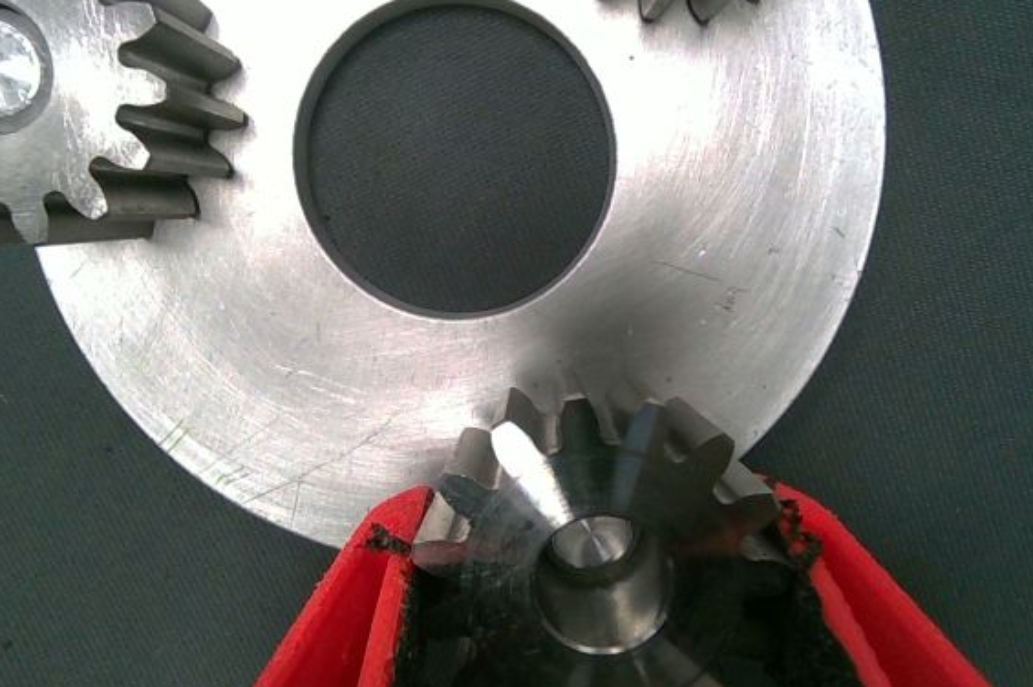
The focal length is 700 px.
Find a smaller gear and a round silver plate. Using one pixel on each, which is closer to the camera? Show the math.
Smaller gear: pixel (593, 536), depth ≈ 8.2 cm
Round silver plate: pixel (311, 399), depth ≈ 11.7 cm
Depths: 8.2 < 11.7
Answer: smaller gear
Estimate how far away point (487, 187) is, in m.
0.118
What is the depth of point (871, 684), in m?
0.063
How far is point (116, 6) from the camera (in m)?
0.082
